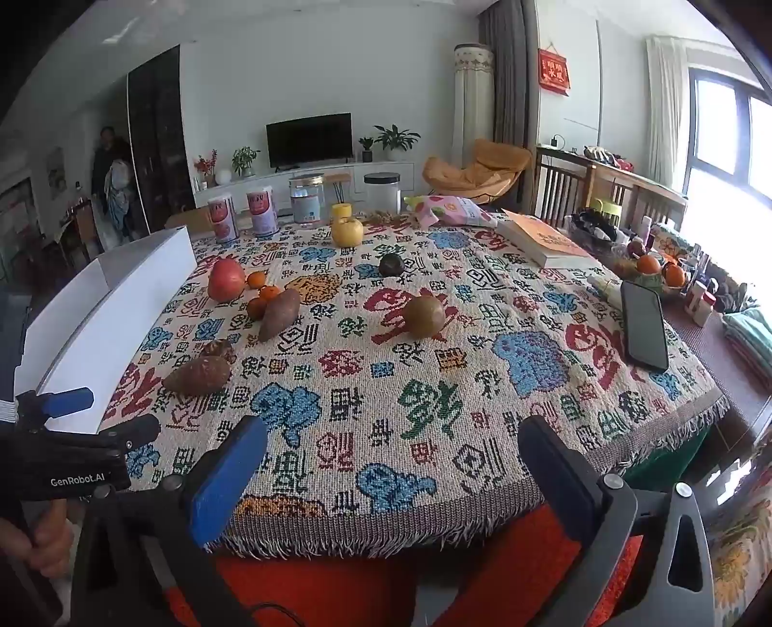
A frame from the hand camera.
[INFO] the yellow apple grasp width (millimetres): 61
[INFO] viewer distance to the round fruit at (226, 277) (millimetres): 383
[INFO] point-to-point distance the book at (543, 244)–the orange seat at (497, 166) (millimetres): 1983
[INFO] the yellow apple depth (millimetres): 528
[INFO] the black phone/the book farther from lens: book
